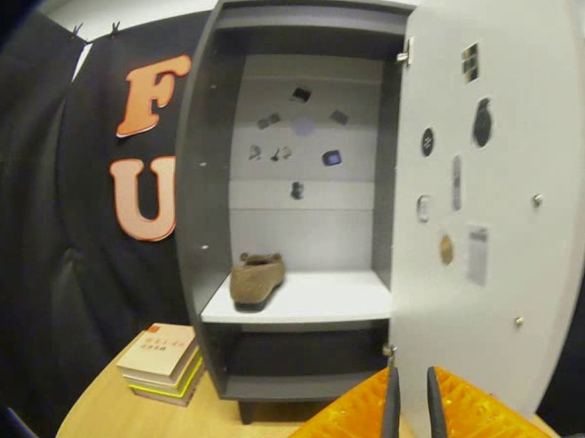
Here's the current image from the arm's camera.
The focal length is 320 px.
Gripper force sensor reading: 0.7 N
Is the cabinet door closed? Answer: No, the cabinet door is standing open.
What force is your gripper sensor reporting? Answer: 0.7 N
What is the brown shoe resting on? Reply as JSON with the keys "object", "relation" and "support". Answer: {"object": "brown shoe", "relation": "on", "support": "white shelf"}
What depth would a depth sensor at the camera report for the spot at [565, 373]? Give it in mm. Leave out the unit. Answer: 760
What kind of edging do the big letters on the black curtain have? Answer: An orange-red outline
